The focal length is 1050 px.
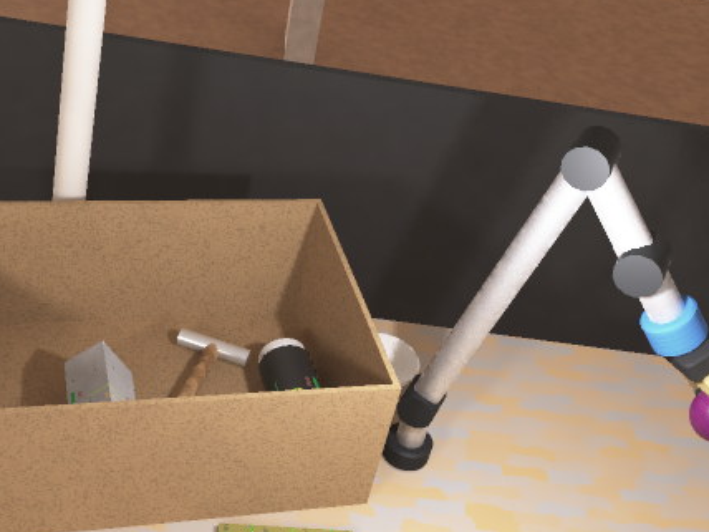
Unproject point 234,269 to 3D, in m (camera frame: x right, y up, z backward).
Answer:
(-0.184, -0.005, -1.597)

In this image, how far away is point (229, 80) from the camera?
69.92 inches

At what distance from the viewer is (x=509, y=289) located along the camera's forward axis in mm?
1254

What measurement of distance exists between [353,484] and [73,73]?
25.70 inches

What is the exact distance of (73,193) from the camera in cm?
148.7

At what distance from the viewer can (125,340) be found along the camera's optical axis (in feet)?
5.127

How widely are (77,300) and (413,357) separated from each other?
518mm

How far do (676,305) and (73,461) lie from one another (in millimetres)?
703

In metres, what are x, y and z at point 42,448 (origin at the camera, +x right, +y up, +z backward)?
(-0.356, -0.207, -1.172)

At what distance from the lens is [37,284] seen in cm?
151.3

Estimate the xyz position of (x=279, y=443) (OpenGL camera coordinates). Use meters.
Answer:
(-0.093, -0.218, -1.277)

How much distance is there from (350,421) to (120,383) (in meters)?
0.328

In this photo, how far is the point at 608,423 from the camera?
1.624 metres

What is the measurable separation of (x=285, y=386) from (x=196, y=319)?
0.833 ft

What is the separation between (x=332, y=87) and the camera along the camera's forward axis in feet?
5.866

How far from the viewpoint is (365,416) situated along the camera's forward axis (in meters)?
1.290

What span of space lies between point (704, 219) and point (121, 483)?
4.034 ft

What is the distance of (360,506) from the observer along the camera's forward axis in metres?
1.400
